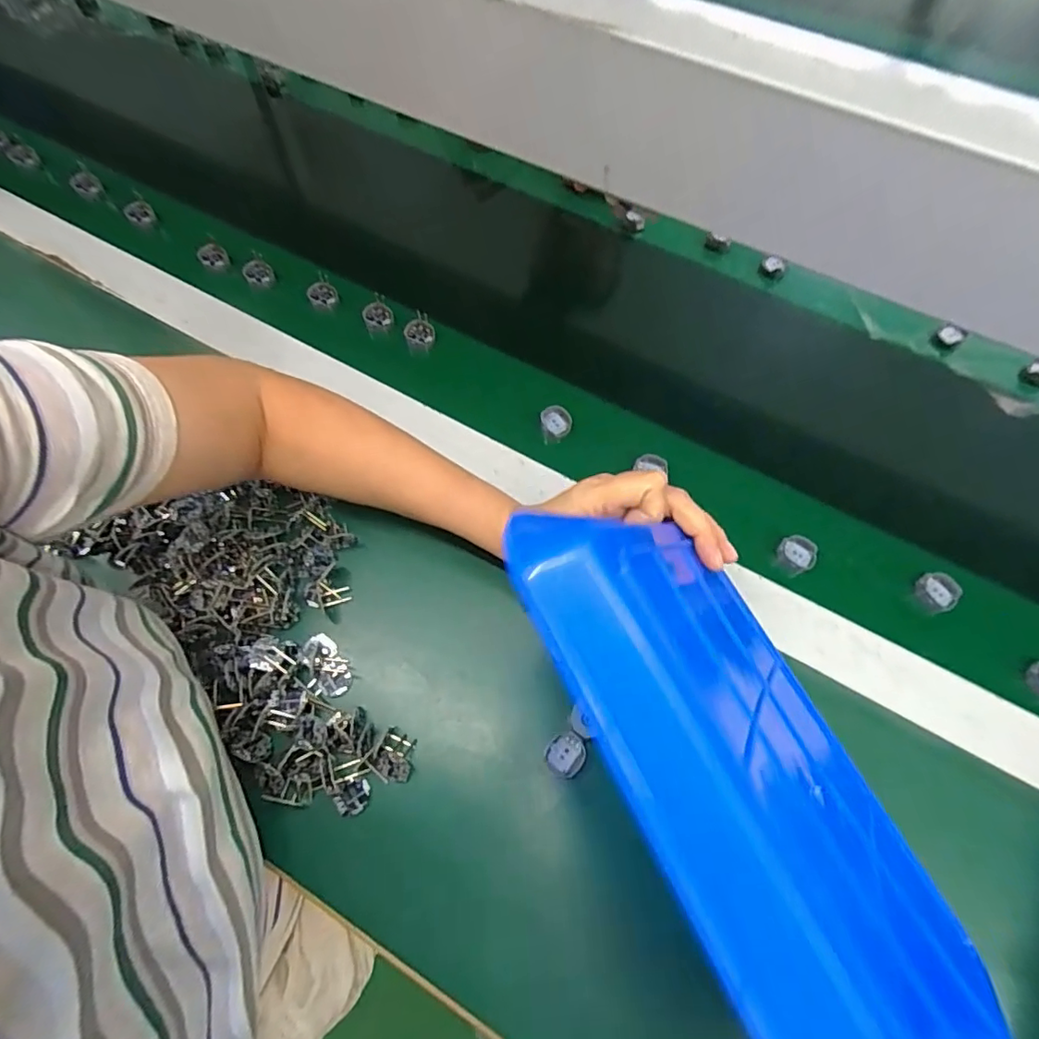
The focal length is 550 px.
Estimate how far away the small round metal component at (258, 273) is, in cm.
57.1
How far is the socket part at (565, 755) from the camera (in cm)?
37.8
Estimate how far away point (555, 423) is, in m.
0.499
